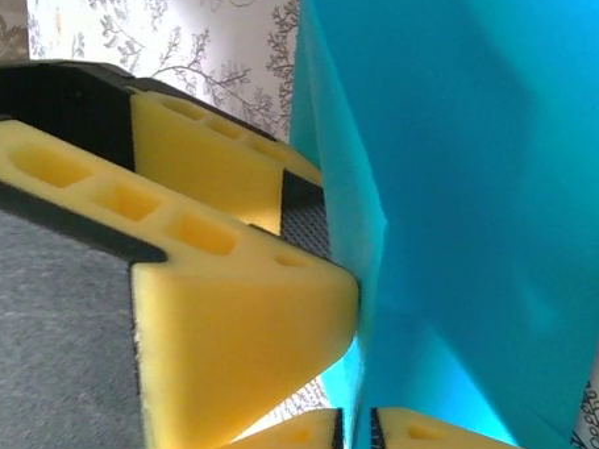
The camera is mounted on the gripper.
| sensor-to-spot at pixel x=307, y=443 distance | 0.075 meters |
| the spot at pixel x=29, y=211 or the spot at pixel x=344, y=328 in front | The spot at pixel x=29, y=211 |
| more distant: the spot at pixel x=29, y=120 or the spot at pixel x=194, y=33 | The spot at pixel x=194, y=33 |
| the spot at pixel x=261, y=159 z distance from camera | 0.122 meters |
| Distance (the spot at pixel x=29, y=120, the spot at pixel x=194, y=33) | 0.088 meters |
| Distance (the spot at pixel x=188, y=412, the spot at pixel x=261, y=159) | 0.065 meters |
